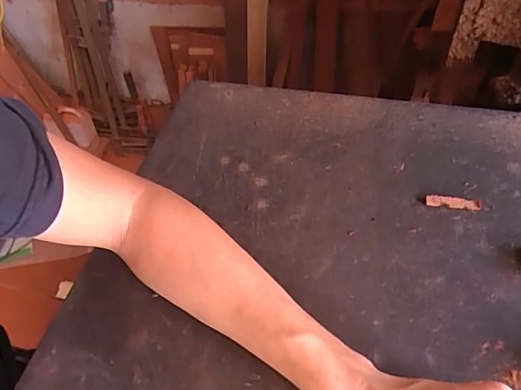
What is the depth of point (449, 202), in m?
0.397
